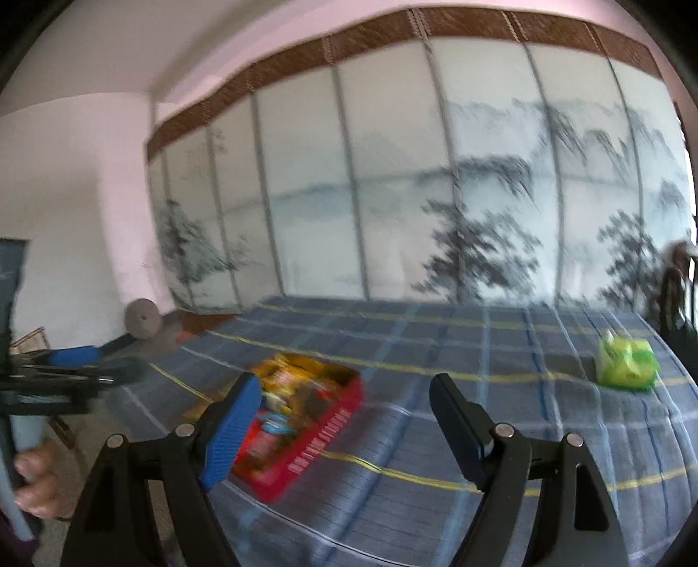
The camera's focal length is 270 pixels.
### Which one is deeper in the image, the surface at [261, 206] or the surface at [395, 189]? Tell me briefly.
The surface at [261, 206].

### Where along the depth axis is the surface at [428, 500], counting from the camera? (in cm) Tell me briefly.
About 21.8cm.

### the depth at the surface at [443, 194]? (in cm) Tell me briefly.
Maybe 101.8cm.

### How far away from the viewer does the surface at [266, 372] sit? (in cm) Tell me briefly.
Depth: 45.4cm.

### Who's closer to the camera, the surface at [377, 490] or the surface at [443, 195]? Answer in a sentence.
The surface at [377, 490] is nearer.

